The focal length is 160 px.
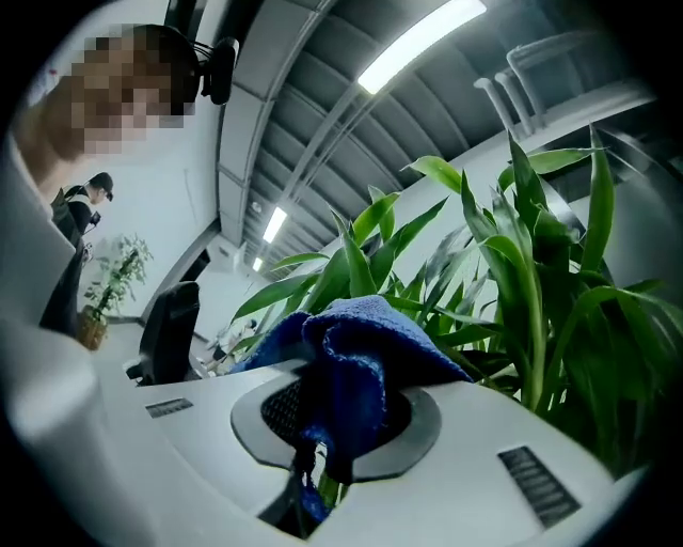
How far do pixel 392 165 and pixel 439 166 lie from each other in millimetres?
1798

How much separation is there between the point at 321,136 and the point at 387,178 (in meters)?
0.938

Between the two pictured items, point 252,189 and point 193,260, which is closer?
point 252,189

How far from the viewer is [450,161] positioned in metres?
1.274

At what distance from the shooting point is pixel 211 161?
222.2 centimetres

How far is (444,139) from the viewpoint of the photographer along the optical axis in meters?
1.180

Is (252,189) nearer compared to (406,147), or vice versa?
(406,147)

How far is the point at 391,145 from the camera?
4.781ft

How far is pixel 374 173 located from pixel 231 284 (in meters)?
5.499

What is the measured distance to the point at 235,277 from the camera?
5.123 m

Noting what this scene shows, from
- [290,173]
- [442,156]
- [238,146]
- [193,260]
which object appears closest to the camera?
[442,156]

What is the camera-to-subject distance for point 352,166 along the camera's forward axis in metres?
1.818

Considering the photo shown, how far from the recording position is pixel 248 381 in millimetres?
67

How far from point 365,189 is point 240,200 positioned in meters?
2.255

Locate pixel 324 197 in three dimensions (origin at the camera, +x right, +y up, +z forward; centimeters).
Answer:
(-22.8, 118.6, 238.6)

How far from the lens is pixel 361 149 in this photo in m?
1.597

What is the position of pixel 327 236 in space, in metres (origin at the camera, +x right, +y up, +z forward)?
(-0.247, 0.720, 3.153)
